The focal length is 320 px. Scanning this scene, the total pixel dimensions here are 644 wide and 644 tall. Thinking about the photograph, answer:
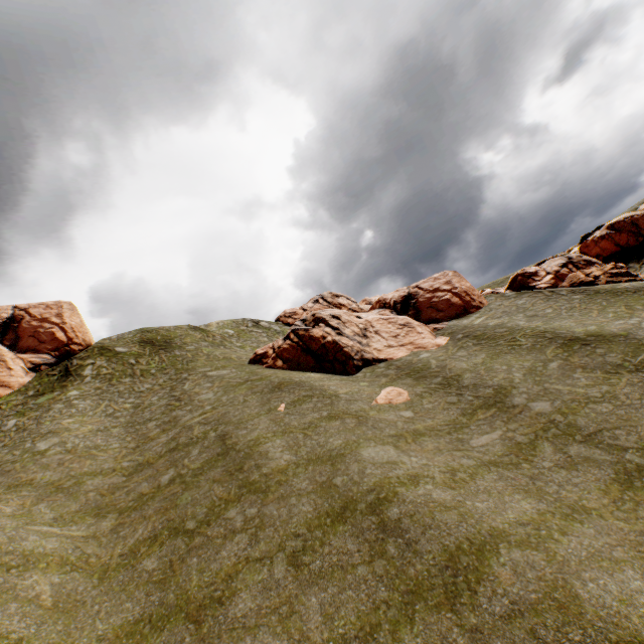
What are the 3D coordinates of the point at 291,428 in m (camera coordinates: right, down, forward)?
(-1.71, 5.90, 17.89)

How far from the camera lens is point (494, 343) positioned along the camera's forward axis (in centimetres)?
2386

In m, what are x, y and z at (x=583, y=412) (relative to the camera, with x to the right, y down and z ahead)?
(11.89, 4.10, 14.66)

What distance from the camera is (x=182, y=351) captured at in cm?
3728

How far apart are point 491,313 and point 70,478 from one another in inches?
1315

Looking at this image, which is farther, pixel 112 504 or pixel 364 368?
pixel 364 368

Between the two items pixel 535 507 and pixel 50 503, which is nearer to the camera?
pixel 535 507

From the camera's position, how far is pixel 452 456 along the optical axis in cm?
1405

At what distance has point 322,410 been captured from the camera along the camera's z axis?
63.9ft

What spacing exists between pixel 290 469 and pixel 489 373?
13564mm

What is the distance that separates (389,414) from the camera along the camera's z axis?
18547 millimetres

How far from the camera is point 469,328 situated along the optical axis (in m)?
28.4

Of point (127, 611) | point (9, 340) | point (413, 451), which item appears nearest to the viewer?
point (127, 611)

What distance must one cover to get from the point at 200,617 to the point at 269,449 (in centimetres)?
725

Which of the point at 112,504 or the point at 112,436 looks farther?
the point at 112,436

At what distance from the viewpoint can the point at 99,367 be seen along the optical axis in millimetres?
33594

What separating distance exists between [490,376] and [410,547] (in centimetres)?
1298

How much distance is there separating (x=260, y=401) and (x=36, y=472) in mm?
12687

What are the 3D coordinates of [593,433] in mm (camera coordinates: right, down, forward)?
(11297, 4632, 13414)

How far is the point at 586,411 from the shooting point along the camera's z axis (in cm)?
1467

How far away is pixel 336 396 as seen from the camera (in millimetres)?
21344

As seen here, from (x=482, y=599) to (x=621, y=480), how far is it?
23.9 feet

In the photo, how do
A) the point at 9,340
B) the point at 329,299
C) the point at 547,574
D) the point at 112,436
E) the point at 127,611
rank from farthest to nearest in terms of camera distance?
the point at 329,299, the point at 9,340, the point at 112,436, the point at 127,611, the point at 547,574
